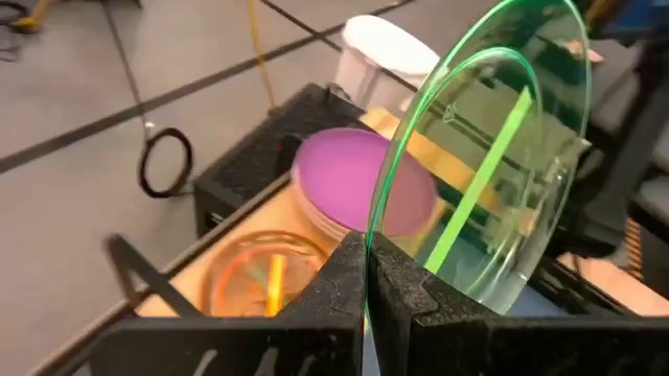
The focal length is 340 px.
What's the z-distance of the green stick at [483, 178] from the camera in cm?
15.2 cm
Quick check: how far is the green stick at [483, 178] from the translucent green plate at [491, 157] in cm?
1.0 cm
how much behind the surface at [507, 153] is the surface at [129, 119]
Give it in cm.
142.6 cm
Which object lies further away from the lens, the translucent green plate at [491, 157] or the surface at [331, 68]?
The surface at [331, 68]
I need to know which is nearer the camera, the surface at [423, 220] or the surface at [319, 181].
The surface at [423, 220]
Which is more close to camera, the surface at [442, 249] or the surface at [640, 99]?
The surface at [442, 249]
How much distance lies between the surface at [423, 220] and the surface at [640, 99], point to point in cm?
48.6 cm
